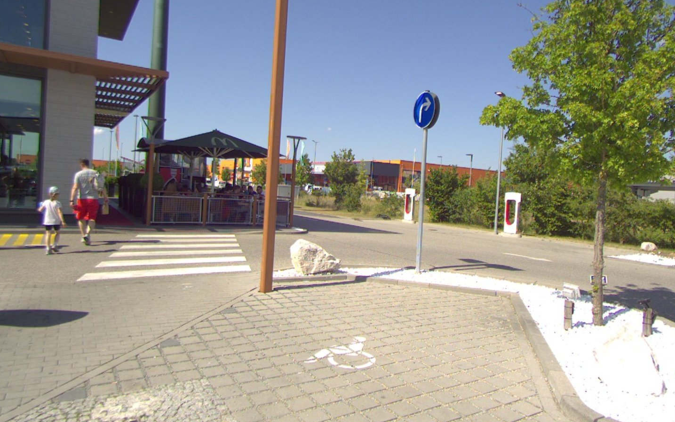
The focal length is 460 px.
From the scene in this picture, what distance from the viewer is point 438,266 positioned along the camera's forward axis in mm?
8194

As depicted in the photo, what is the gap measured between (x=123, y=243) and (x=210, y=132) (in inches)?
246

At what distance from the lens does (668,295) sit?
7.20 m

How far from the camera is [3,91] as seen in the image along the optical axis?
12.0 metres

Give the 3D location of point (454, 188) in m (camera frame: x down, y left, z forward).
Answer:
(-1.25, -6.68, 26.46)

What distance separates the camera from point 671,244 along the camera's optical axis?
16.7 metres

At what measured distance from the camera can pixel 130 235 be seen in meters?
11.3

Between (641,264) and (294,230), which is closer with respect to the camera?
(641,264)

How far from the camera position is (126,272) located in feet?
23.1

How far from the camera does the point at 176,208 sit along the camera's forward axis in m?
14.0

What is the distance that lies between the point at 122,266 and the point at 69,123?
6.81 m

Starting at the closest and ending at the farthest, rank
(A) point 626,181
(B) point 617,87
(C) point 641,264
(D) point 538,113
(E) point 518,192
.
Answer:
(B) point 617,87, (A) point 626,181, (D) point 538,113, (C) point 641,264, (E) point 518,192

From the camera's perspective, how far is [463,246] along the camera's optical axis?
41.9ft

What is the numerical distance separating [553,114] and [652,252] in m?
11.7

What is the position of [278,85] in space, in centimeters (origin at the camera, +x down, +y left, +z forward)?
(-163, 80, 624)

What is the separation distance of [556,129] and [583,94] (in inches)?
17.9

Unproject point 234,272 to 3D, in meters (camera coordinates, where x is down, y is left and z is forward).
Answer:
(0.93, 1.62, 7.40)

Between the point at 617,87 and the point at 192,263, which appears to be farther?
the point at 192,263

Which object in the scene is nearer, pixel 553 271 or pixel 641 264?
pixel 553 271

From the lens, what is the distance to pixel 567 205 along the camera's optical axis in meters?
20.6

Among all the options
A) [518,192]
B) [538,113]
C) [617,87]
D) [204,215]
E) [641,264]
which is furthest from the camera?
[518,192]

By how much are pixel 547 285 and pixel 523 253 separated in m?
5.33

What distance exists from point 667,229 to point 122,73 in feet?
61.0
